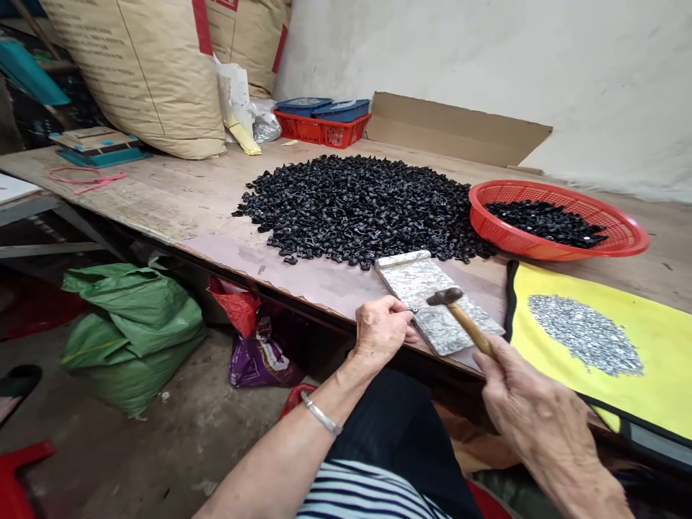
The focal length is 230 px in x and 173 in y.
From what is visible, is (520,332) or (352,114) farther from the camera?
(352,114)

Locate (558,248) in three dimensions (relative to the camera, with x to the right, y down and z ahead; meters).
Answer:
(0.350, -0.024, 0.403)

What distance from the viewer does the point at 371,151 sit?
2.769ft

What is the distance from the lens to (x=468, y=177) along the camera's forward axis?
2.572ft

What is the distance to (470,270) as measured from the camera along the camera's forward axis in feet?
1.49

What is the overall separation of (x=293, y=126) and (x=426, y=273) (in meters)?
0.87

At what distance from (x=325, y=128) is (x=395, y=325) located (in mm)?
907

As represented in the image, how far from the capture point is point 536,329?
357 mm

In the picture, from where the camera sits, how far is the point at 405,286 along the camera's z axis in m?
0.39

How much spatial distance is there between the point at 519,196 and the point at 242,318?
76.8cm

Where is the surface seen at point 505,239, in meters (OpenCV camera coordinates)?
(0.294, -0.049, 0.445)

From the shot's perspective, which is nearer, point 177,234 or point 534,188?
point 177,234

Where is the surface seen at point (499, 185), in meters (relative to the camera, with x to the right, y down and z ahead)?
(0.359, -0.230, 0.562)

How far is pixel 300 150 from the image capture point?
799 mm

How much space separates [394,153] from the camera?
0.86 m

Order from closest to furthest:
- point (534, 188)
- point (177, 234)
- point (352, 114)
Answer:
point (177, 234)
point (534, 188)
point (352, 114)

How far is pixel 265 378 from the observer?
73.6 centimetres

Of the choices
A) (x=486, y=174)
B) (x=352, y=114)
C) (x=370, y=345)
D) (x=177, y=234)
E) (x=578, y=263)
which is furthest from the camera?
(x=486, y=174)

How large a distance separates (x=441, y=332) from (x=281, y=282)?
260mm

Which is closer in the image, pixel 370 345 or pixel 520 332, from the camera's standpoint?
pixel 370 345

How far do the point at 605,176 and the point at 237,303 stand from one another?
1234 millimetres

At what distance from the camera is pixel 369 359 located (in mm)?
248

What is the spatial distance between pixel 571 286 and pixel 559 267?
8.0 cm
